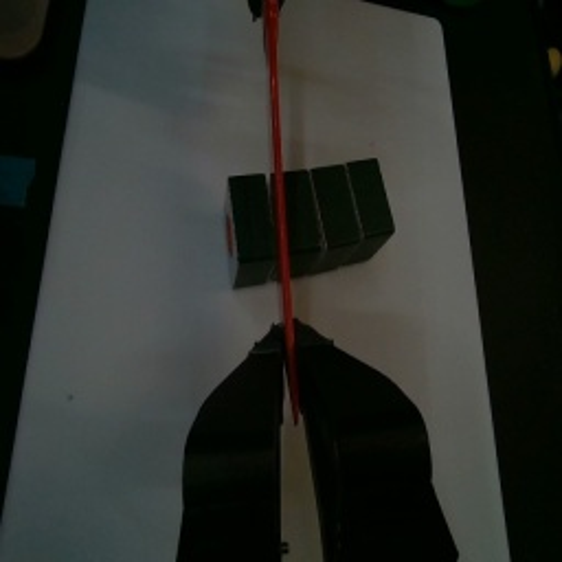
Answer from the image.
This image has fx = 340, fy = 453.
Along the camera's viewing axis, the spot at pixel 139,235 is 19.2 cm out.
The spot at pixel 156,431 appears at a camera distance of 17.0 cm.
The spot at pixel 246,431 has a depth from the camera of 7.3 cm.
